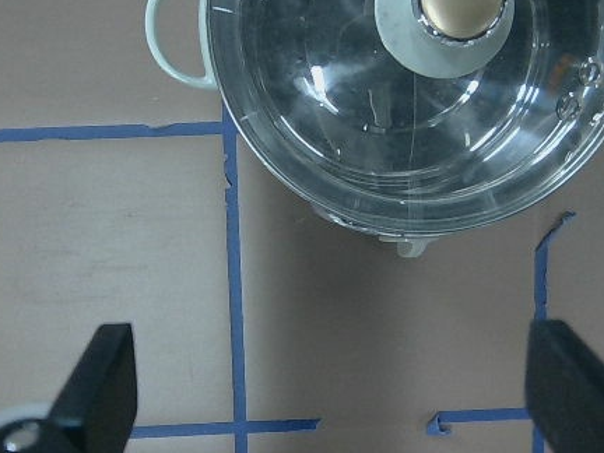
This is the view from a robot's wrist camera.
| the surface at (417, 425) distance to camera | 52 centimetres |
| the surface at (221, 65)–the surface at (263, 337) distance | 23 centimetres |
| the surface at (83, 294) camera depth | 49 centimetres |
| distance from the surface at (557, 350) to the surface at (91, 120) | 42 centimetres |
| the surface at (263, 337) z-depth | 50 centimetres |
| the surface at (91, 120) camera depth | 48 centimetres |
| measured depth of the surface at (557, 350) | 13 centimetres |
